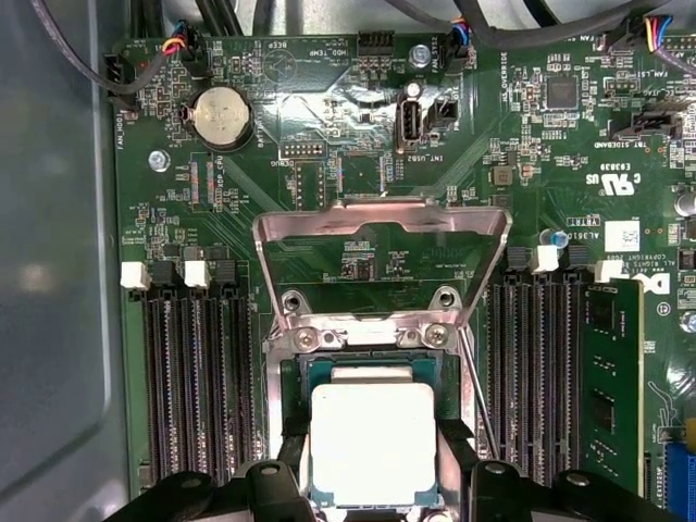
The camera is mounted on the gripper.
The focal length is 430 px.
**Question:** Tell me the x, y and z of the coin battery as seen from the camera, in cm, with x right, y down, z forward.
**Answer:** (-4.3, -5.2, 14.8)

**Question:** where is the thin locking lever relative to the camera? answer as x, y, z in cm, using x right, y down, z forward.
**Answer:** (4.8, 4.7, 15.7)

